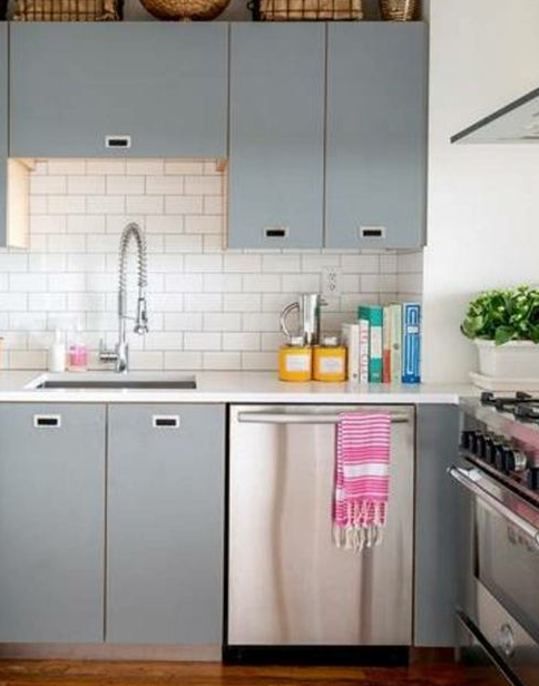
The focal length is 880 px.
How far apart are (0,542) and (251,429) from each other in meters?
0.95

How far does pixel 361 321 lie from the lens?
3470 mm

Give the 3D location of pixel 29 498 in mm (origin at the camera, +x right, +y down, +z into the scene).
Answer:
(-827, 535, 3024)

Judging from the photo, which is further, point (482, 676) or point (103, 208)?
point (103, 208)

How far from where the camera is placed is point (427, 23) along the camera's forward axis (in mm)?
3308

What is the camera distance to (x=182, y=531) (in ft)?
10.0

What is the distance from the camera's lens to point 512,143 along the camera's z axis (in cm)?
281

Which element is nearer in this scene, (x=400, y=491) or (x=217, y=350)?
(x=400, y=491)

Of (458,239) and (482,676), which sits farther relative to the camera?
(458,239)

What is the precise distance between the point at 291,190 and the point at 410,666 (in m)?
1.76

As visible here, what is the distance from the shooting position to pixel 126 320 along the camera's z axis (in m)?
3.62

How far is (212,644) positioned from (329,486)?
2.26ft

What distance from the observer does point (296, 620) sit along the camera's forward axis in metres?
3.08

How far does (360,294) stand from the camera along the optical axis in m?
3.71

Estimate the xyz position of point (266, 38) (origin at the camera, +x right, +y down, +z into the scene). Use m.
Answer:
(-0.01, -1.13, 3.26)

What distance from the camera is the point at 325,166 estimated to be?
3.31 meters

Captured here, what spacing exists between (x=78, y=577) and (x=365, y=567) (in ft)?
3.26

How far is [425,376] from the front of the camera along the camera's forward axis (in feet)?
11.1

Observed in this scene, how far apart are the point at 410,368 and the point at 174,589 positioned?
119 centimetres

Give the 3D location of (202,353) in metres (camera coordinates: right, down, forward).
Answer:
(-0.28, 0.04, 3.70)

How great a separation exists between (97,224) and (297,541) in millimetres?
1541
